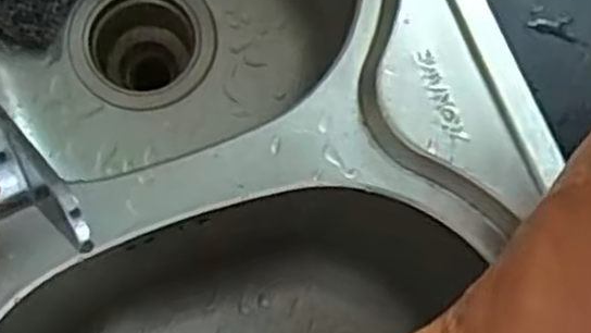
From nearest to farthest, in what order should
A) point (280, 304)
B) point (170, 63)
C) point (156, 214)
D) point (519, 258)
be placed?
1. point (519, 258)
2. point (156, 214)
3. point (280, 304)
4. point (170, 63)

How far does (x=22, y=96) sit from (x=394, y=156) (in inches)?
11.64

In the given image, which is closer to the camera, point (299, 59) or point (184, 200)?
point (184, 200)

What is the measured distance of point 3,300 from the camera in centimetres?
39.0

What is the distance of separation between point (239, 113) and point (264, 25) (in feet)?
0.23

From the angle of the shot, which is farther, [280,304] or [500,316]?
[280,304]

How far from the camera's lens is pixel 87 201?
40.0cm

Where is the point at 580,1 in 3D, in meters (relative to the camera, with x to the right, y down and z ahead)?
(0.146, -0.085, 0.436)

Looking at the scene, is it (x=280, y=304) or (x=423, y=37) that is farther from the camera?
(x=280, y=304)

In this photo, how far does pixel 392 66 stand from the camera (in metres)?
0.41

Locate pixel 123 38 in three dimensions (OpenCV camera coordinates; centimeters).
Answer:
(-14.2, -10.5, 66.1)

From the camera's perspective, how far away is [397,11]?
0.42 metres

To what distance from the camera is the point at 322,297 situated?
56.5 cm

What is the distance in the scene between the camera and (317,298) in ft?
1.86

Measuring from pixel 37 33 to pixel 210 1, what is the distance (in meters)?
0.13

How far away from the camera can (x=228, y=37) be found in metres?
0.61

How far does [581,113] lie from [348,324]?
0.23 meters

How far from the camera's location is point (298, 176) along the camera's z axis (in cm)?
41.4

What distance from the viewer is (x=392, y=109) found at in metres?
0.41

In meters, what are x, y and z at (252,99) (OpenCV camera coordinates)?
(-0.032, -0.049, 0.594)

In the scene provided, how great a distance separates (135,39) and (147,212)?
295mm

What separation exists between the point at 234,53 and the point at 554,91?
0.848ft

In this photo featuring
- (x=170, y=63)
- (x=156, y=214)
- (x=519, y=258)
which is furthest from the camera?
(x=170, y=63)
